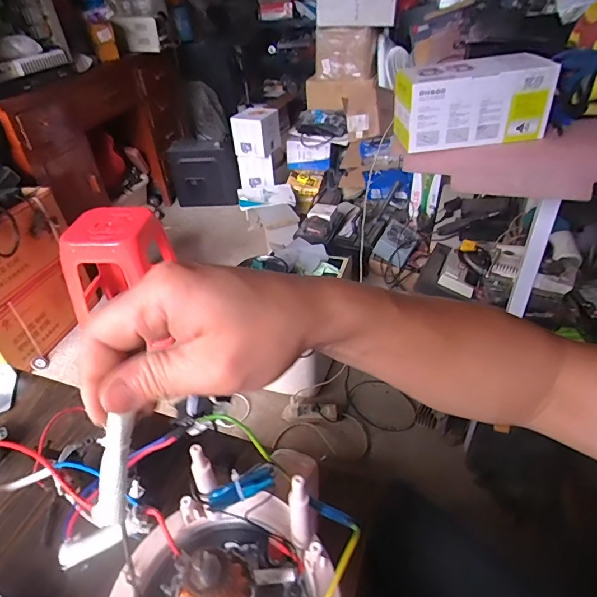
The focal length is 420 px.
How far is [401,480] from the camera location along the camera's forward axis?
1167mm

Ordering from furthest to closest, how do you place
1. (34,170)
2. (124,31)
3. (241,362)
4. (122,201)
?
(122,201) > (124,31) > (34,170) > (241,362)

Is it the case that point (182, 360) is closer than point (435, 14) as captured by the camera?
Yes

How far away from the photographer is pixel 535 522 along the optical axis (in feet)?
3.31

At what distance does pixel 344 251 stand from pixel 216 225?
791 millimetres

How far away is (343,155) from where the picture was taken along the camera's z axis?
7.280 ft

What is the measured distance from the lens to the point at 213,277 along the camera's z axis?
196 mm

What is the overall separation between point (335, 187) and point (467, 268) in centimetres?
102.6

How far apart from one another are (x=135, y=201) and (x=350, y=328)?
2.26m

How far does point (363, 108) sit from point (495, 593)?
2366 mm

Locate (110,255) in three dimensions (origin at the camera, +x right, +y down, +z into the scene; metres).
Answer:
(-0.624, -0.144, 1.406)

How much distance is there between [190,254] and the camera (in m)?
2.21

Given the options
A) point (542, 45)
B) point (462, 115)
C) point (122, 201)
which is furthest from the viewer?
point (122, 201)

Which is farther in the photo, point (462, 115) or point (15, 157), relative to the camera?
point (15, 157)

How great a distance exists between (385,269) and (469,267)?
470 millimetres

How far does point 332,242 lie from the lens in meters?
1.81

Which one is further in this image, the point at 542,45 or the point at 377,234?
the point at 377,234

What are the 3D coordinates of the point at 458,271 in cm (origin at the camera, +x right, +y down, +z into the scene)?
(51.7, -8.6, 136.9)

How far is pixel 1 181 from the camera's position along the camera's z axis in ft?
4.79

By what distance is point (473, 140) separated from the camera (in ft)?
2.27

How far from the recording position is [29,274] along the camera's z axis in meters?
1.48

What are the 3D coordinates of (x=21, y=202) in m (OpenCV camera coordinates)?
(-0.923, -0.320, 1.409)

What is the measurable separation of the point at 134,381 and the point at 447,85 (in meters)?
0.65
